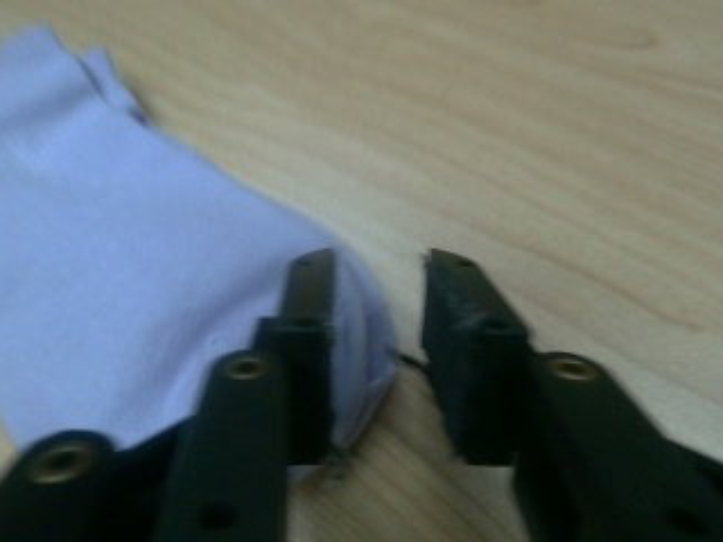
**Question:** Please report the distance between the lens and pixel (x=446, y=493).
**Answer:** approximately 11.3 centimetres

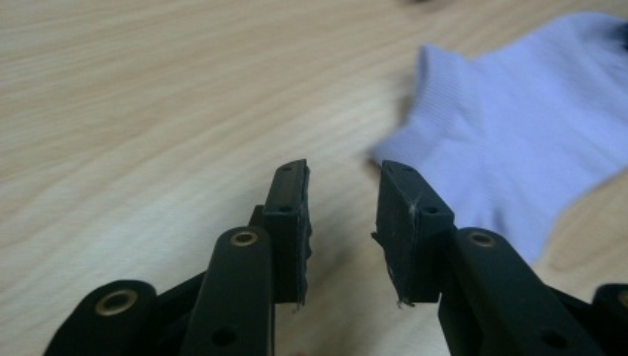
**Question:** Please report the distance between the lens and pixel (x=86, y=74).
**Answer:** approximately 14.7 centimetres

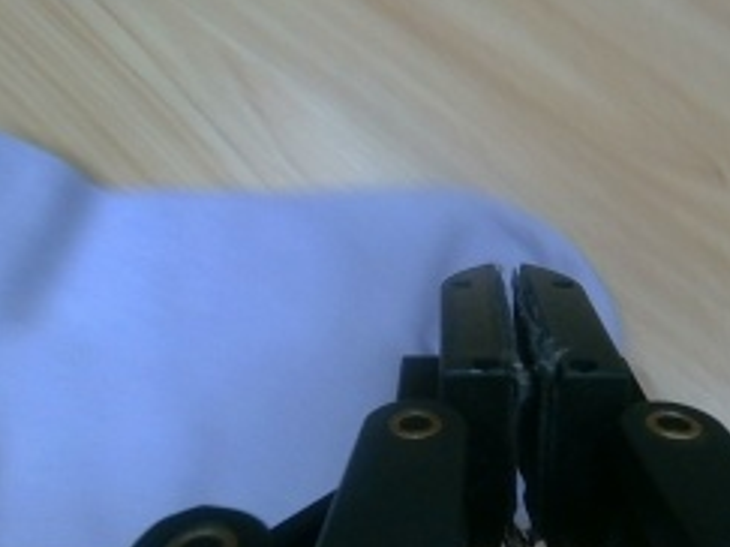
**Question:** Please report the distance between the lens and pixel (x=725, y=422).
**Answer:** approximately 13.8 centimetres

